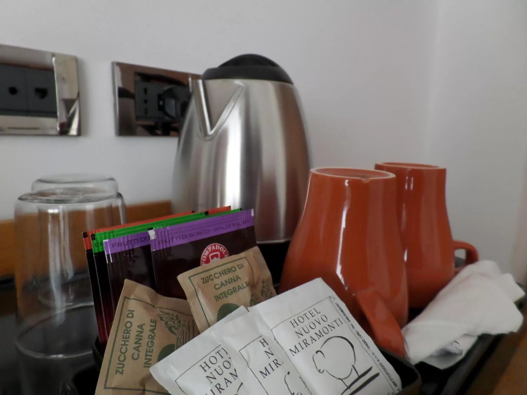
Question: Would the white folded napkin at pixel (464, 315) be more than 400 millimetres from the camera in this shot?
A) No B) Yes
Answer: A

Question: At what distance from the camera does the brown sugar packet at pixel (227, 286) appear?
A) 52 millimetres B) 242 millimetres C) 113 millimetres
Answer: B

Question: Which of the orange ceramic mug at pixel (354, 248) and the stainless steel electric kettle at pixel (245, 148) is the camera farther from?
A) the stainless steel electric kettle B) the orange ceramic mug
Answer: A

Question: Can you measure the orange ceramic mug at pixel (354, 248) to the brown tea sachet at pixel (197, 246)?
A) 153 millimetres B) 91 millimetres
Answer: B

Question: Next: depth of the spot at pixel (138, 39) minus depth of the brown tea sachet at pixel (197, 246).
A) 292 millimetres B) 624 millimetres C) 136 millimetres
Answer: C

